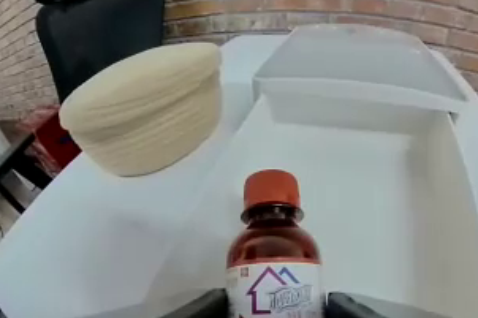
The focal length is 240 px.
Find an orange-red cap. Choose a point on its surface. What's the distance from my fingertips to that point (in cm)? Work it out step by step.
Where the fingertips would meet: at (261, 291), depth: about 10.7 cm
Orange-red cap: at (266, 185), depth: about 11.1 cm
Ahead = object depth - fingertip depth = 11.1 - 10.7 = 0.4 cm
Right of the fingertips: about 0.2 cm
Down from the fingertips: about -5.0 cm
Total distance = sqrt(ahead^2 + right^2 + down^2) = sqrt(0.4^2 + 0.2^2 + (-5.0)^2) = 5.0 cm
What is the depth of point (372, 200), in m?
0.19
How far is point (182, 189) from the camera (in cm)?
23.2
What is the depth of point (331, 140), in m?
0.24
